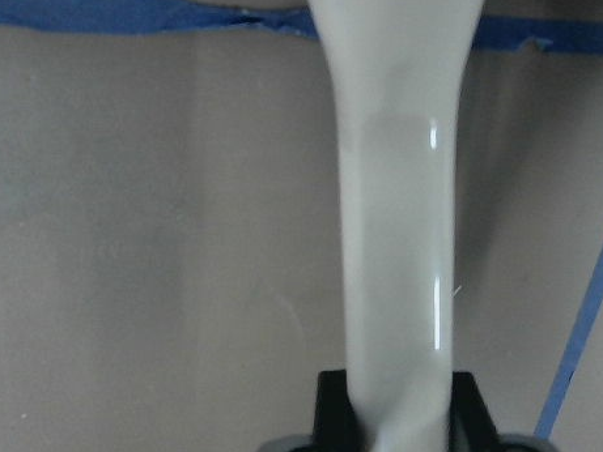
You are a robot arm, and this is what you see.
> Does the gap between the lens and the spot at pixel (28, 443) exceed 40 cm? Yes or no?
no
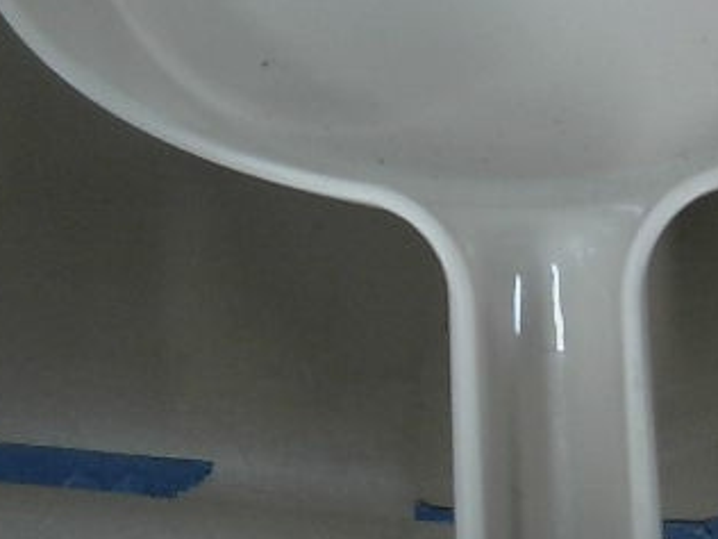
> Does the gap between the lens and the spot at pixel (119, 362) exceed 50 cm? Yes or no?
no
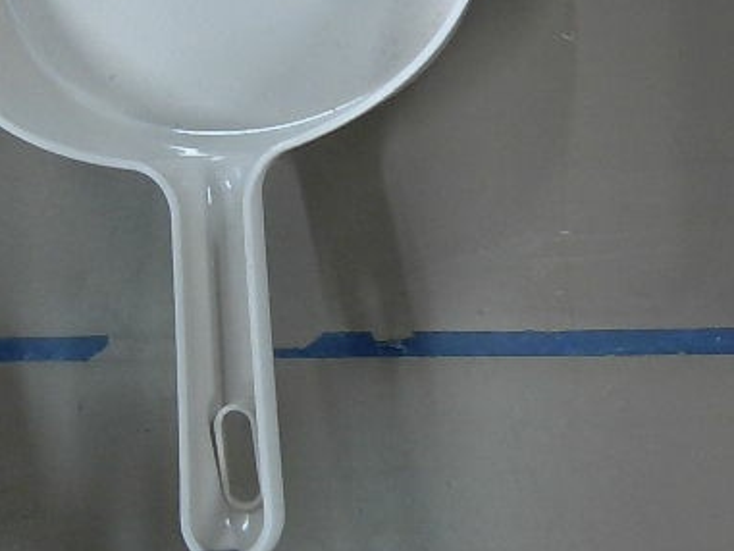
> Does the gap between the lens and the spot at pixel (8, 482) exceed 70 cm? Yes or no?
no
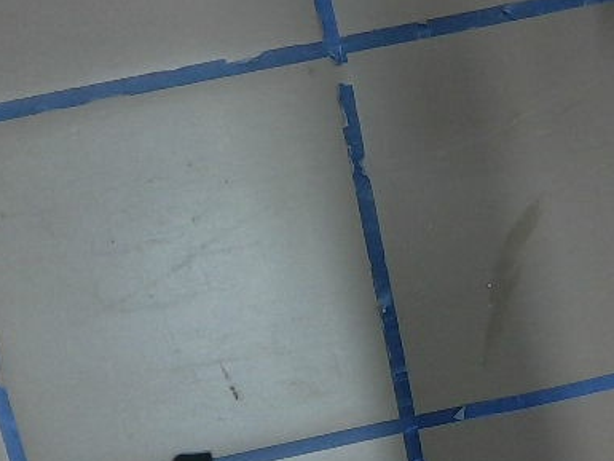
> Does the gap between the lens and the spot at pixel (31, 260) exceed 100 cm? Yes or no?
no
